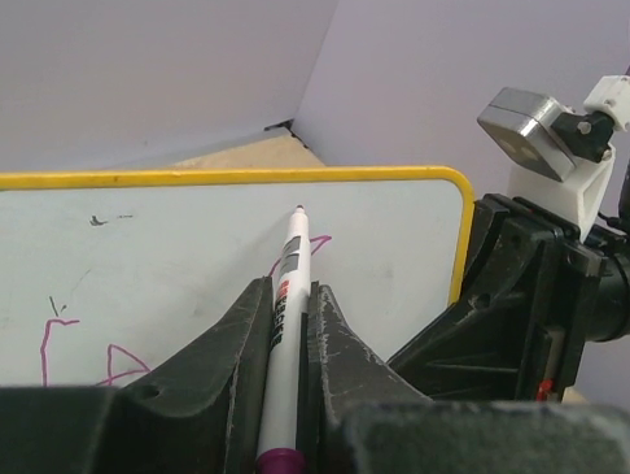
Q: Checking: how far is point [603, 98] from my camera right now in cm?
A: 20.9 cm
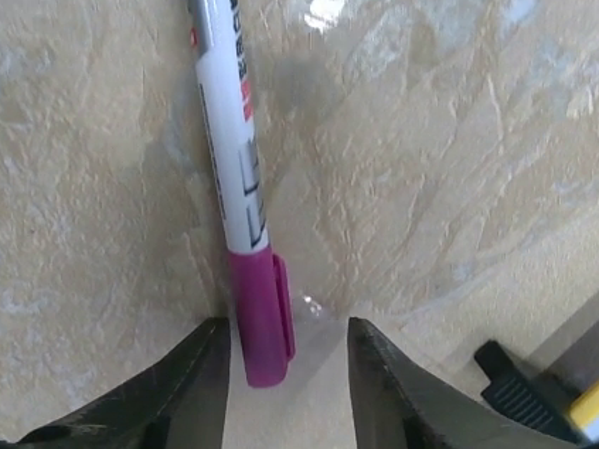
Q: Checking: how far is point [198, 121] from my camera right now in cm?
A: 12.6 cm
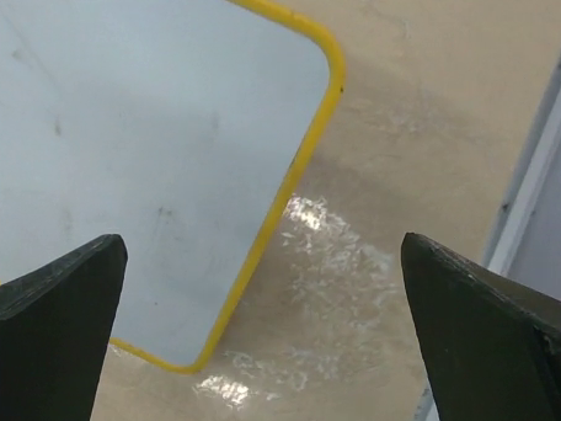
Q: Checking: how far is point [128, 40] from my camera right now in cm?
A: 18.3 cm
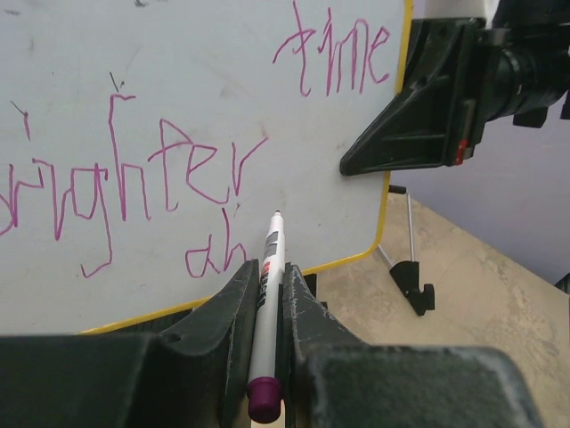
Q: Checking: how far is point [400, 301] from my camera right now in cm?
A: 42.9 cm
